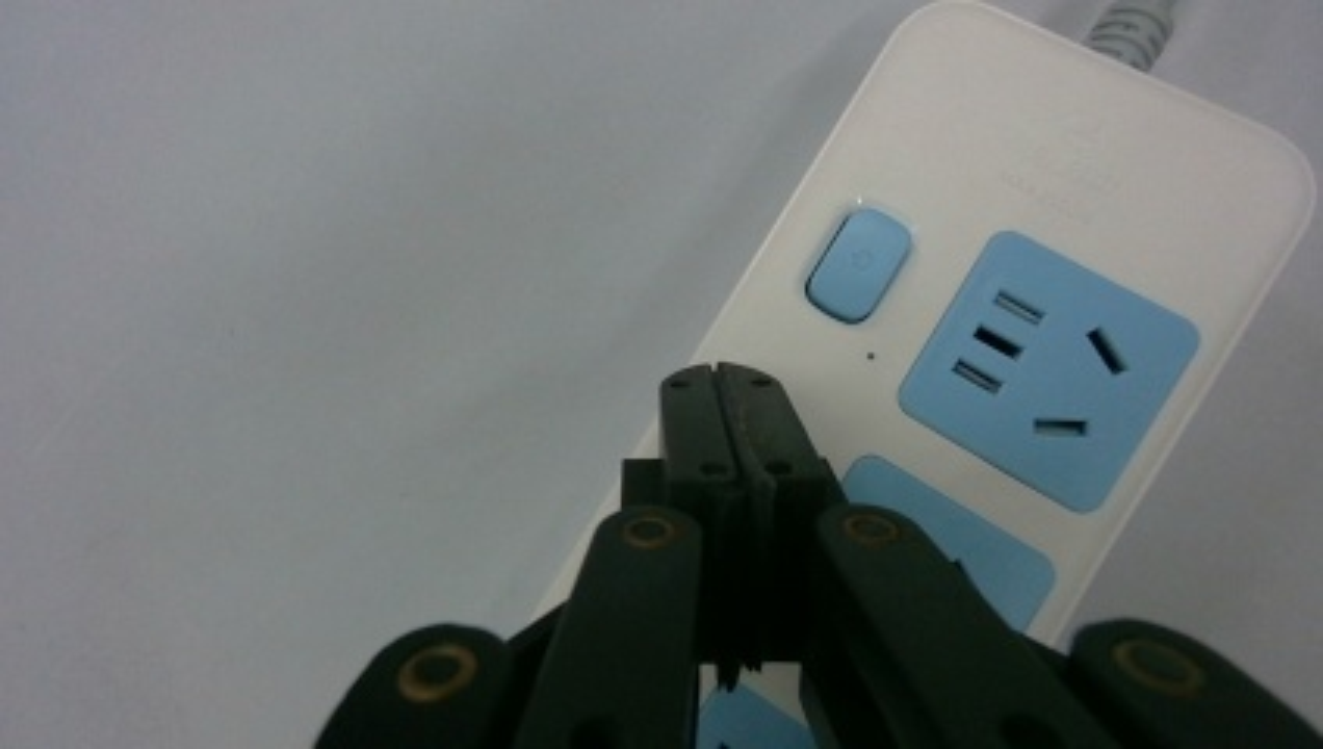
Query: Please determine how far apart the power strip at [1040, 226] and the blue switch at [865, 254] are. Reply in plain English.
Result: Taking depth into account, the power strip at [1040, 226] and the blue switch at [865, 254] are 28 millimeters apart.
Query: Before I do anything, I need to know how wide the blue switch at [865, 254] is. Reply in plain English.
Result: A gripper closing on the blue switch at [865, 254] needs an opening of about 12 millimeters.
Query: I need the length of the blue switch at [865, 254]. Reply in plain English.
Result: Physically, the blue switch at [865, 254] is about 18 millimeters in length.
